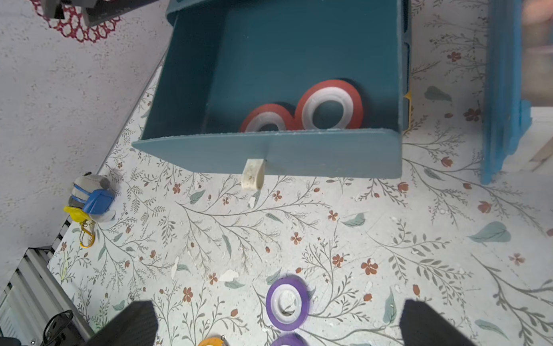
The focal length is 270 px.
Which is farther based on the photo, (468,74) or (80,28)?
(80,28)

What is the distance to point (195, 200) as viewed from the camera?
0.447 metres

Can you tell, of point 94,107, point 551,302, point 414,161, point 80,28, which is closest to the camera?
point 551,302

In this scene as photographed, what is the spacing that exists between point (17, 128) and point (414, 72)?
0.725 meters

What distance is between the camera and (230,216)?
0.408 metres

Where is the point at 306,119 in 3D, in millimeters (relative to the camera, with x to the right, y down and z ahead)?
(24, -40, 212)

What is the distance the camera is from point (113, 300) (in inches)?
17.77

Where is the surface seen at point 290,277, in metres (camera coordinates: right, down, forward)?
(0.018, 0.122, 0.340)

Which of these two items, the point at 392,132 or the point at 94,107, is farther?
the point at 94,107

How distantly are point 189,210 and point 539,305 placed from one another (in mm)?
432

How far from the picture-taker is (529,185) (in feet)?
0.874

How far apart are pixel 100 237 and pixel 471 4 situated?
2.290 feet

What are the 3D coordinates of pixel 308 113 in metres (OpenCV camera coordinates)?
(0.026, -0.044, 0.212)

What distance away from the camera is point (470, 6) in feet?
1.146

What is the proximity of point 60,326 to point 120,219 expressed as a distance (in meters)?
0.182

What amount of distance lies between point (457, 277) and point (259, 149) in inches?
9.57

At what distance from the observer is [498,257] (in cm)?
26.0

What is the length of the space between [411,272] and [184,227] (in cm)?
33.0

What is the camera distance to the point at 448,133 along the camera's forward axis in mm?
313

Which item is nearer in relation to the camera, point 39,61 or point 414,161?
point 414,161

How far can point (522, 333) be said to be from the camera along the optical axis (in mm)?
238

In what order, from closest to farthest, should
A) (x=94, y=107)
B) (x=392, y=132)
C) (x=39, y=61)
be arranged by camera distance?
(x=392, y=132) < (x=39, y=61) < (x=94, y=107)

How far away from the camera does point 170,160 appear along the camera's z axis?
0.219 meters
